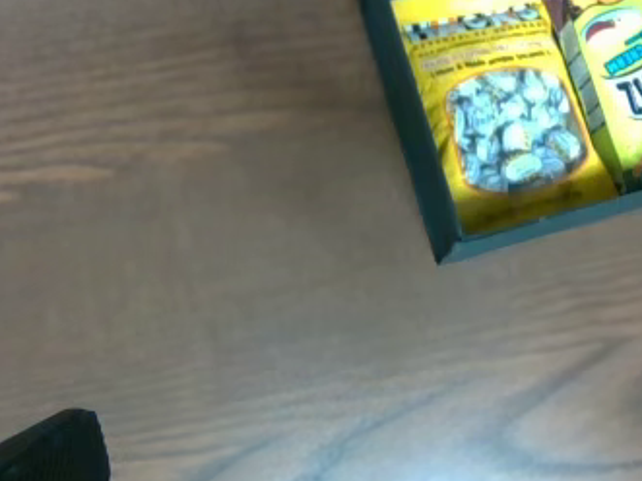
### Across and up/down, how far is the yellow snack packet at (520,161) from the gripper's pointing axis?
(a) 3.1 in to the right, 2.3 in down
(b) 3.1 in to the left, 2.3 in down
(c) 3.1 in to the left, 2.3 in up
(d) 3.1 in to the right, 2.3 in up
(a)

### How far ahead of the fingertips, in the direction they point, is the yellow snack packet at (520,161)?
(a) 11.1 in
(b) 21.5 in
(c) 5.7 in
(a)

